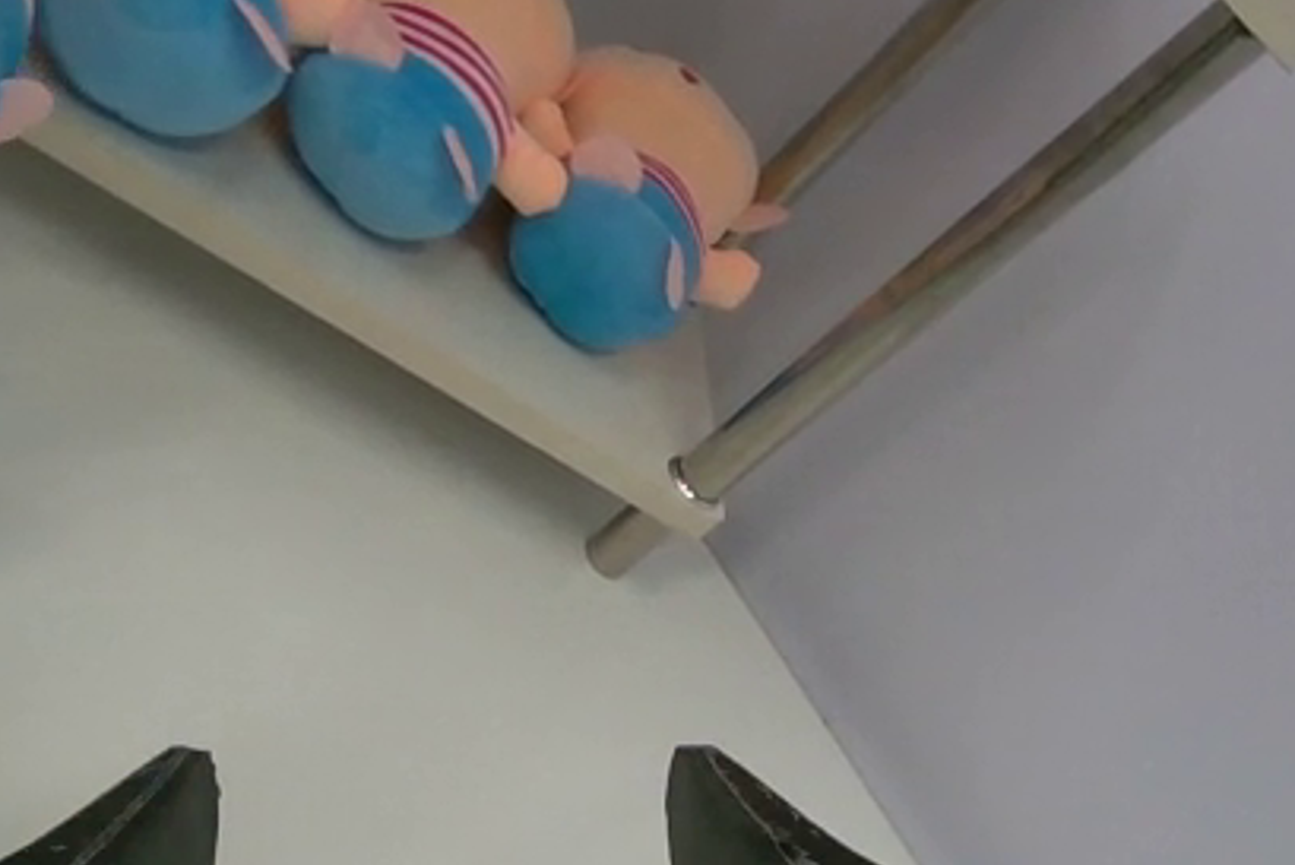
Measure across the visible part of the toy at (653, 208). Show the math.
True size ≈ 13.7 cm
Edges: (601, 351), (700, 81)
Size in the image = √((700 - 601)² + (351 - 81)²) = 288 px
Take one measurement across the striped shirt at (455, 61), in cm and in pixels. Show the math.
True size ≈ 6.2 cm
Edges: (409, 5), (509, 127)
Size in the image = √((509 - 409)² + (127 - 5)²) = 158 px
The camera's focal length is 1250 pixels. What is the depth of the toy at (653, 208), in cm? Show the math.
Distance = focal length · true size / size in the image = 1250 · 13.7 / 288 = 59.5 cm
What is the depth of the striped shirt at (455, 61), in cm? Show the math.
Distance = focal length · true size / size in the image = 1250 · 6.2 / 158 = 49.1 cm
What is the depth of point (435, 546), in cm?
54.8
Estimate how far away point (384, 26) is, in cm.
46.9
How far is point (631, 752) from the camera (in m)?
0.552
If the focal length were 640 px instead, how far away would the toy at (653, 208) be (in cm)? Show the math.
Distance = focal length · true size / size in the image = 640 · 13.7 / 288 = 30.4 cm
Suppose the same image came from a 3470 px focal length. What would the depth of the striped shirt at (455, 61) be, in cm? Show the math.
Distance = focal length · true size / size in the image = 3470 · 6.2 / 158 = 136.2 cm
